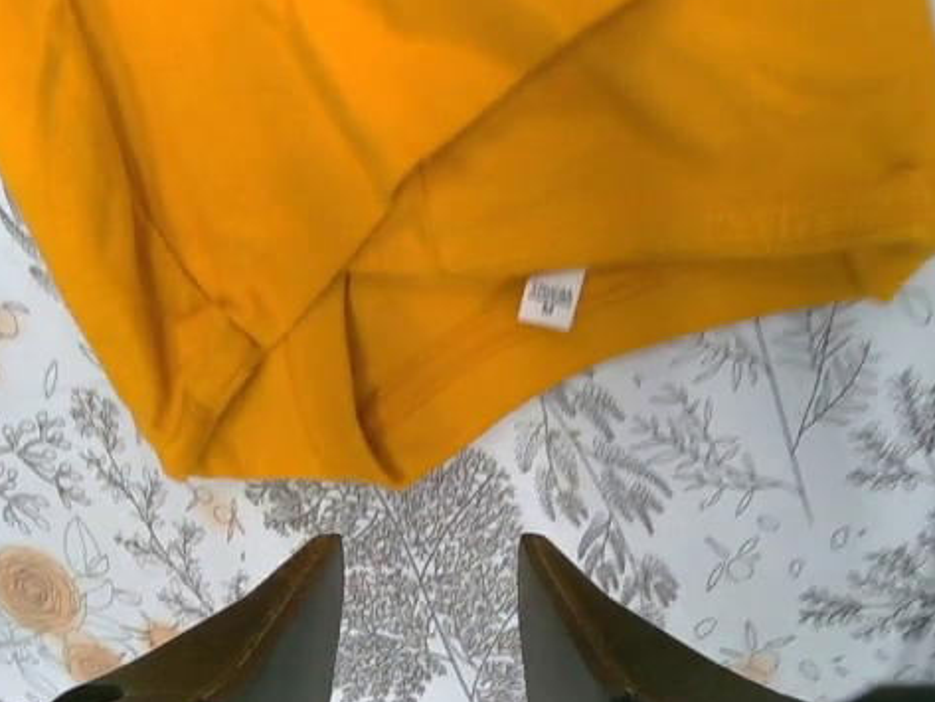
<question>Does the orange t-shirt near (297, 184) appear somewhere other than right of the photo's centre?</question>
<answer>yes</answer>
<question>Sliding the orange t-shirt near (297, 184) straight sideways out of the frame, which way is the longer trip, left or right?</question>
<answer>right</answer>
